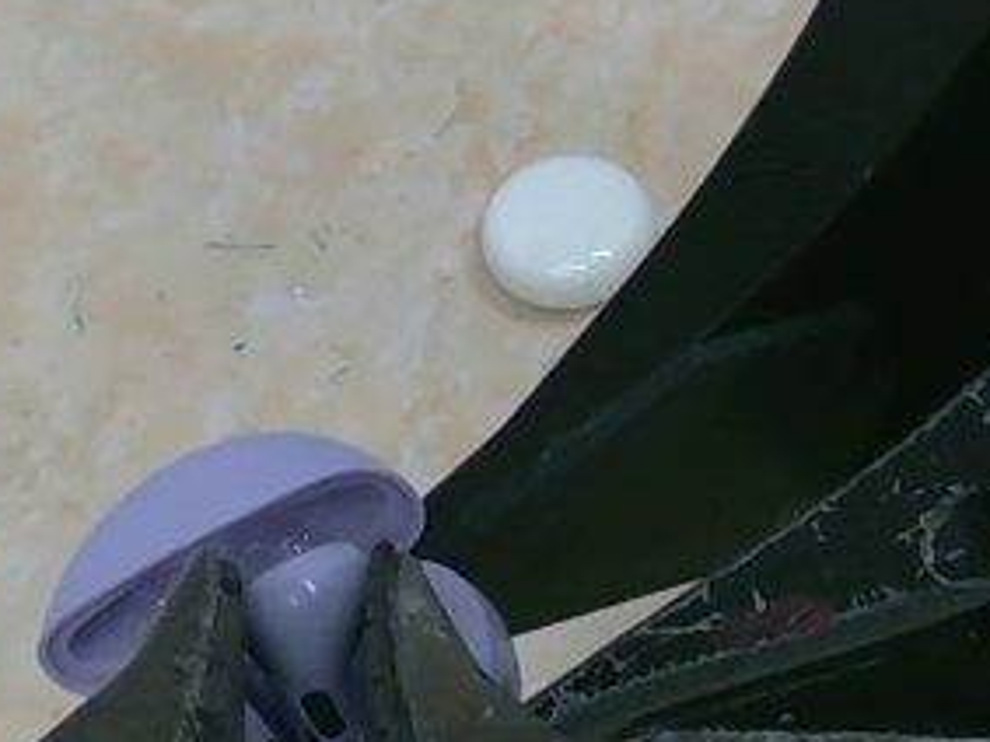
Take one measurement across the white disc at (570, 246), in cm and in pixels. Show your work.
Real span ≈ 4.6 cm
Edges: (570, 159), (570, 309)
Apparent span = 309 - 159 = 150 px
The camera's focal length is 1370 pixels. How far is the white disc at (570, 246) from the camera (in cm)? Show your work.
Distance from the camera = focal length × real span / apparent span = 1370 × 4.6 / 150 = 42.0 cm
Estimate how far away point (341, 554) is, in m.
0.15
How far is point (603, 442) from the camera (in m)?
0.15
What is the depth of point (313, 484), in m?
0.15
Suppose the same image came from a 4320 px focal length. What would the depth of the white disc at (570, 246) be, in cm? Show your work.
Distance from the camera = focal length × real span / apparent span = 4320 × 4.6 / 150 = 132.5 cm
